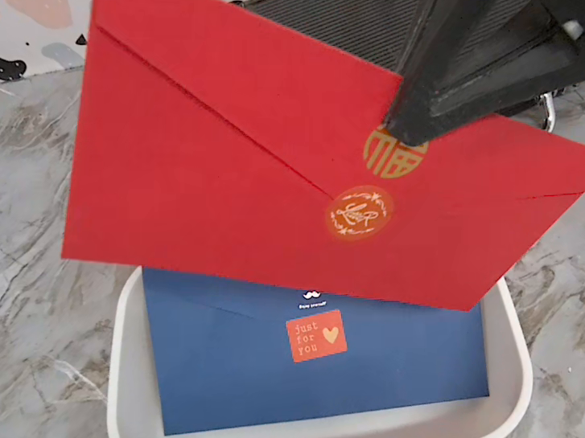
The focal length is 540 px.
Looking through the camera, the spot at (x=300, y=302) is about 335 mm away.
The z-distance from the camera to the spot at (x=71, y=80) is 604 mm.
The estimated depth of the spot at (x=517, y=236) from the camera is 266 mm.
In this photo, of the spot at (x=324, y=178) and the spot at (x=359, y=416), the more distant one is the spot at (x=359, y=416).
From the viewpoint of this photo, the spot at (x=508, y=181) is 237 mm away.
From the spot at (x=300, y=302) to the spot at (x=359, y=416) it is 85 mm.
